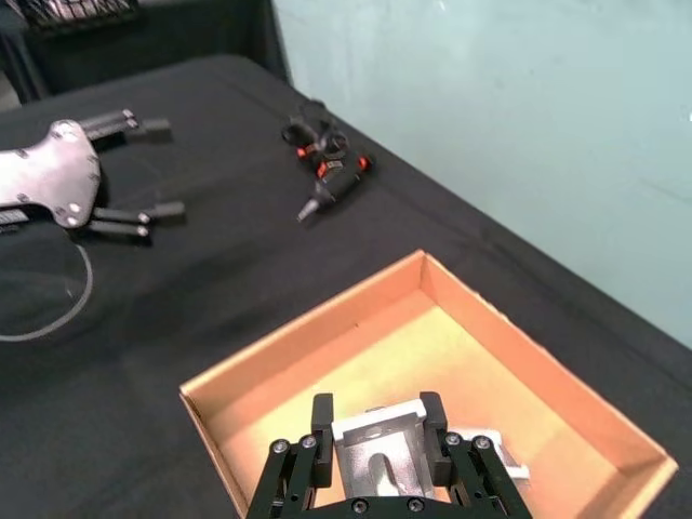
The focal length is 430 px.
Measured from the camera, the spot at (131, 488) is 25.3 cm away.
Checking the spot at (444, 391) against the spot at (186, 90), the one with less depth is the spot at (444, 391).
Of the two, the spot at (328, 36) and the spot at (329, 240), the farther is the spot at (328, 36).
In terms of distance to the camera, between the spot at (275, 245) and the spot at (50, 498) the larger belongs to the spot at (275, 245).
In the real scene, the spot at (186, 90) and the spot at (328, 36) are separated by 46.4 cm, point to point.
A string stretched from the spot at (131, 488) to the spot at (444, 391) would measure 20.7 cm.
